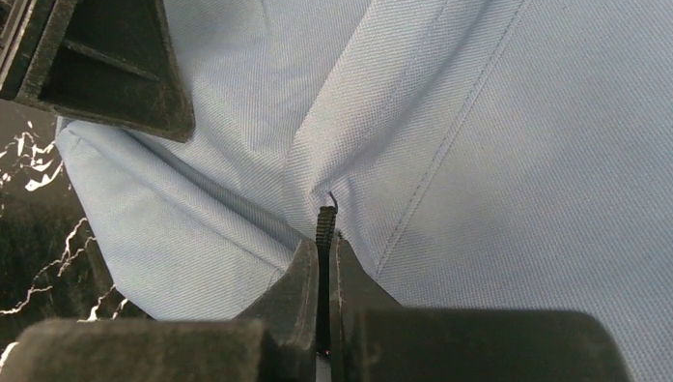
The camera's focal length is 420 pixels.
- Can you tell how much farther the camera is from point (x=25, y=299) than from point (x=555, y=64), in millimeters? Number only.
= 112
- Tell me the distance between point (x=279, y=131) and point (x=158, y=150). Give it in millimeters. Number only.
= 71
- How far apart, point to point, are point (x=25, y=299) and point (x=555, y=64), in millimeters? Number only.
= 335
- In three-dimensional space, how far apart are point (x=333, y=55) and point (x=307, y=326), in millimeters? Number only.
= 140
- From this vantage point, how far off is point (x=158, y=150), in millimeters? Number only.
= 213
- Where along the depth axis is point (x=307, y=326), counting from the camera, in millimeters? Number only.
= 73
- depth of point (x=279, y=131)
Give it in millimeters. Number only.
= 187
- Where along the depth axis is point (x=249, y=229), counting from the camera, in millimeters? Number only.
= 188
